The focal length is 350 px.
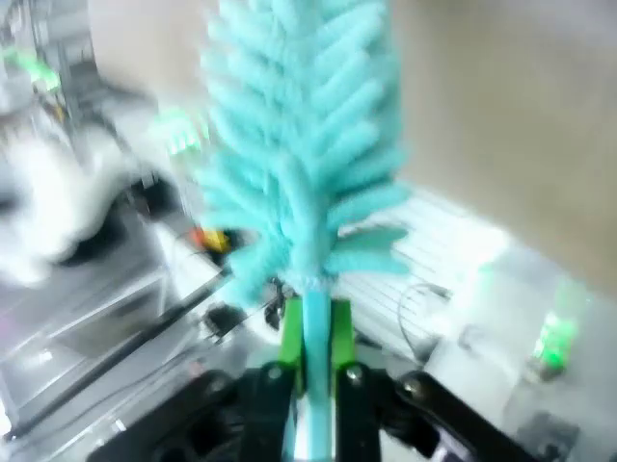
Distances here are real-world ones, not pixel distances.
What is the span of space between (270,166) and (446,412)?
0.086m

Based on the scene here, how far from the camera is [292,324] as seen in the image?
0.403 feet

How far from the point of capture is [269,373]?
0.327 feet

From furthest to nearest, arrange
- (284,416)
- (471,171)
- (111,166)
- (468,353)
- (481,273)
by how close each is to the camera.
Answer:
(111,166), (481,273), (468,353), (471,171), (284,416)

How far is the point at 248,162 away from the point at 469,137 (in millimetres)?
233

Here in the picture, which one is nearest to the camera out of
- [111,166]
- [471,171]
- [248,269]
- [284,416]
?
[284,416]

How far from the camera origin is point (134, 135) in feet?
2.311

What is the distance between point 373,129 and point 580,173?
0.752 feet

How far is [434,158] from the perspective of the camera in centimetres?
30.2

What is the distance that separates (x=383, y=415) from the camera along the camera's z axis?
0.090 meters

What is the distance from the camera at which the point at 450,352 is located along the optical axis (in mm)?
359

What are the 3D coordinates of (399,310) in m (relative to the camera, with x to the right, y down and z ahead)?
(0.179, 0.142, 0.658)

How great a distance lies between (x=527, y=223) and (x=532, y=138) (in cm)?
8.0

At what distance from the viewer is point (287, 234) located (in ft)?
0.348

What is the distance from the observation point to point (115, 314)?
84.4 centimetres

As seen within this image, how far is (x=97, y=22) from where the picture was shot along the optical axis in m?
0.584

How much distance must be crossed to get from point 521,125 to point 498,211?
8.4cm

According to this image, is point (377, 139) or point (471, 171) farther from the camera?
point (471, 171)

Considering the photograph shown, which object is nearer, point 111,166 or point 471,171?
point 471,171

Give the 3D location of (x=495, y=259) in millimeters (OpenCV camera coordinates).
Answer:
(263, 30, 442)

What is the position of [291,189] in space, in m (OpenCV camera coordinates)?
(-0.005, -0.014, 0.099)

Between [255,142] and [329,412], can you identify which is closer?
[255,142]

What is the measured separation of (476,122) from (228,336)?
1.026 metres
